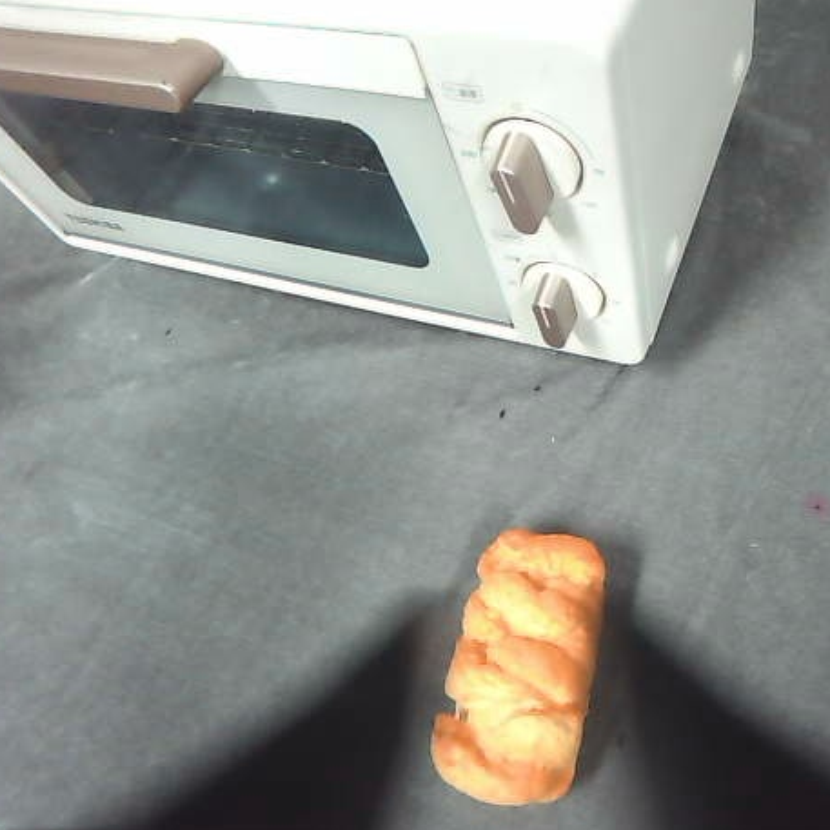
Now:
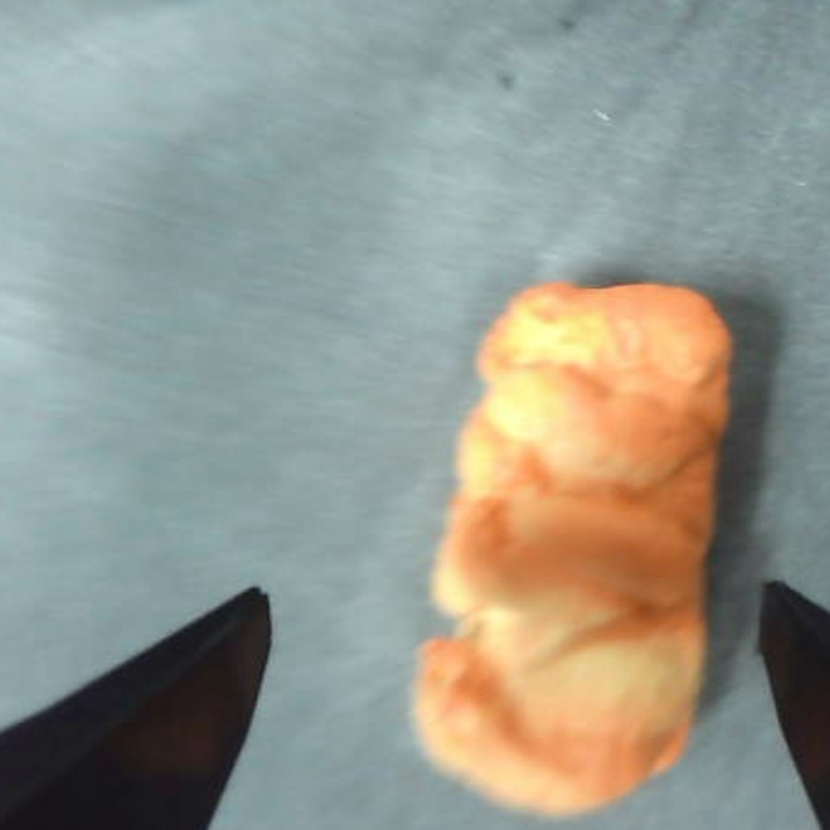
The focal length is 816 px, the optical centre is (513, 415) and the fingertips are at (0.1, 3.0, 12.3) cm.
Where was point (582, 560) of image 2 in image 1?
[521, 673]
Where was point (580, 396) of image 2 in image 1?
[527, 588]
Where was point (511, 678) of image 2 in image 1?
[482, 734]
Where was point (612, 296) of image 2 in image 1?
[548, 539]
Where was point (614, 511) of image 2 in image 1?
[540, 648]
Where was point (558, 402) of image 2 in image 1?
[516, 590]
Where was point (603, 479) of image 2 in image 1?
[536, 631]
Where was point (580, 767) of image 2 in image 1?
[513, 777]
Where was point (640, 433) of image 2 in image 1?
[556, 609]
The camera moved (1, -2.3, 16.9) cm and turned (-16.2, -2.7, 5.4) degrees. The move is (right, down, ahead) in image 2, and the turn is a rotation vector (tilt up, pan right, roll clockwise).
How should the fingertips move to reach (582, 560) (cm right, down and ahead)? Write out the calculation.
Match in image 1: (521, 673)
Lens distortion: small
Without the rotation = (521, 673) rotated by (16.2, 2.7, -5.4) degrees = (571, 431)
Shift in y = 431 - 560 = -129 px
Pixels from centre = 431 - 415 = 16 px
Depth = (focal length * move down - pixels from centre * move ahead) / shift = (816 * (-2.3) - 16 * 16.9) / (-129) = (-1876.8 - 270.4) / (-129) = -2147.2 / (-129) = 16.6 cm
Right of the camera = (x - centre x) * depth / focal length = (582 - 513) * 16.6 / 816 = 1.4 cm
Down from the camera = (y - centre y) * depth / focal length = (560 - 415) * 16.6 / 816 = 2.9 cm
Offset = (right, down, depth) - fingertips = (1.4, 2.9, 16.6) - (0.1, 3.0, 12.3) = (1.3, -0.1, 4.3) cm
Between the fingers? no
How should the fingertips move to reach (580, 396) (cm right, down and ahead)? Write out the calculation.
Match in image 1: (527, 588)
Lens distortion: small
Without the rotation = (527, 588) rotated by (16.2, 2.7, -5.4) degrees = (570, 351)
Shift in y = 351 - 396 = -45 px
Pixels from centre = 351 - 415 = -64 px
Depth = (focal length * move down - pixels from centre * move ahead) / shift = (816 * (-2.3) - (-64) * 16.9) / (-45) = (-1876.8 - (-1081.6)) / (-45) = -795.2 / (-45) = 17.7 cm
Right of the camera = (x - centre x) * depth / focal length = (580 - 513) * 17.7 / 816 = 1.5 cm
Down from the camera = (y - centre y) * depth / focal length = (396 - 415) * 17.7 / 816 = -0.4 cm
Offset = (right, down, depth) - fingertips = (1.5, -0.4, 17.7) - (0.1, 3.0, 12.3) = (1.4, -3.4, 5.4) cm
Between the fingers? no
